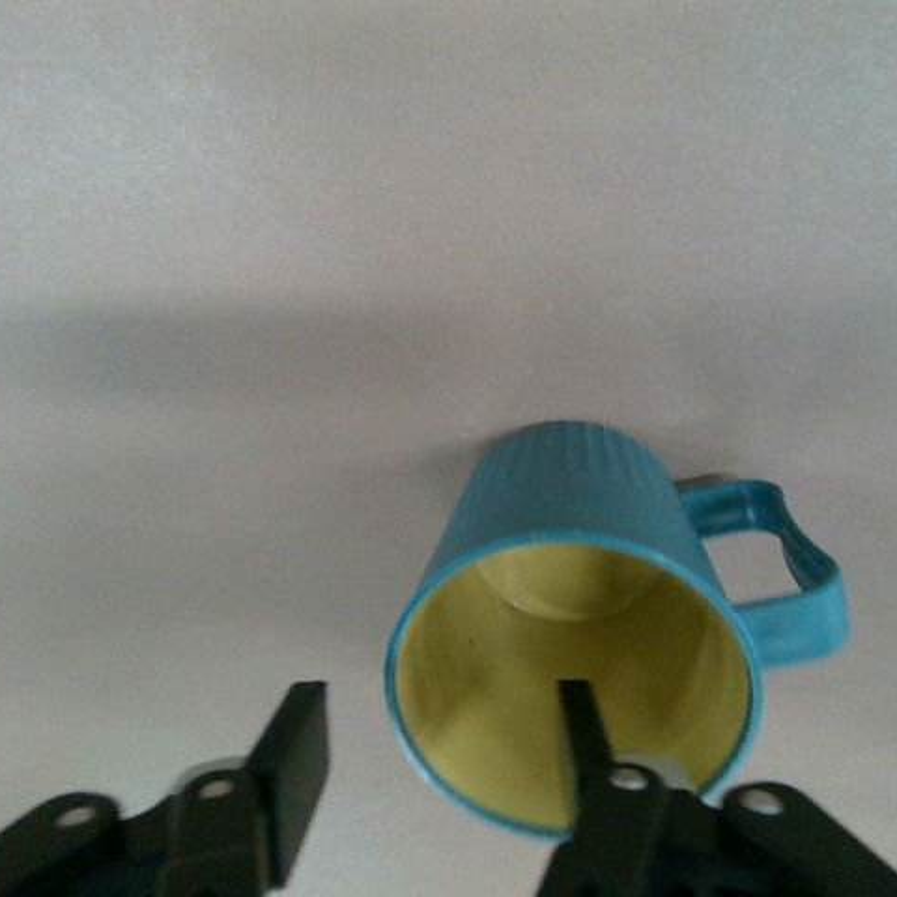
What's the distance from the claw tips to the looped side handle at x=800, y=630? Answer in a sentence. The gap from the gripper tips to the looped side handle at x=800, y=630 is around 3.3 inches.
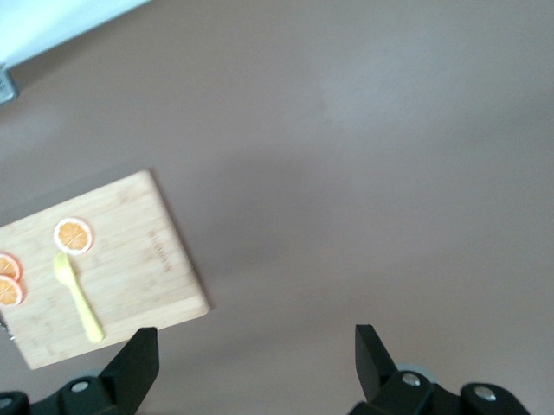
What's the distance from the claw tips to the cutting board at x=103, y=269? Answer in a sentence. The gap from the gripper tips to the cutting board at x=103, y=269 is around 17.0 inches.
